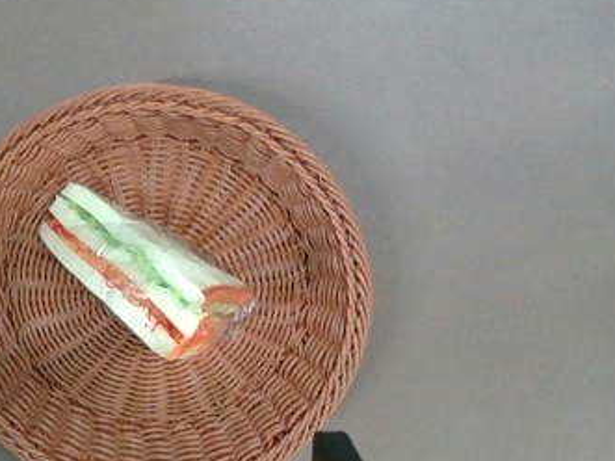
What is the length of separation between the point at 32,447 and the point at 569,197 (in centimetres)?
43.0

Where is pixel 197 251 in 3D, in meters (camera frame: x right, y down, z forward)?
(-0.078, 0.015, 0.506)

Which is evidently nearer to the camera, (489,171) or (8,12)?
(8,12)

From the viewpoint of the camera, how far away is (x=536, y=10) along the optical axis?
1.745 ft

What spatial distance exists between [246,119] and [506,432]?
1.093 feet

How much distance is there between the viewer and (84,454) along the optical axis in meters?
0.51

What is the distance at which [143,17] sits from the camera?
487mm

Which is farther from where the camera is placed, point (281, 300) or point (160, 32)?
point (281, 300)

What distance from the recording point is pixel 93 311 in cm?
50.5

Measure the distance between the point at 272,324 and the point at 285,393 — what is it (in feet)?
0.16

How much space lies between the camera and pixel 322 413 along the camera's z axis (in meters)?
0.51

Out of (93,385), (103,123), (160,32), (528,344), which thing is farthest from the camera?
(528,344)

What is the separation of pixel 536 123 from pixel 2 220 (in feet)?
1.27

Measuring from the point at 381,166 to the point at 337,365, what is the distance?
14.7 cm

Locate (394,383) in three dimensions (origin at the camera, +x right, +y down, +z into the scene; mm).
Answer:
(65, 118, 577)

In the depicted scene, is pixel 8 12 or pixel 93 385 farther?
pixel 93 385

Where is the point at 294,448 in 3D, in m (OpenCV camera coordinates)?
(-0.010, 0.152, 0.511)

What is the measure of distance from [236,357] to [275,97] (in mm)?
193

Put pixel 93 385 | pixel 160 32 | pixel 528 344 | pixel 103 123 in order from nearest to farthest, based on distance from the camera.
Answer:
pixel 103 123, pixel 160 32, pixel 93 385, pixel 528 344

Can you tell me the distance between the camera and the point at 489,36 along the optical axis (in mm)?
530

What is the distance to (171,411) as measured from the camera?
1.767ft

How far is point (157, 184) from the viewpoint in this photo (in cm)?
49.7

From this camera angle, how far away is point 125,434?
532 mm
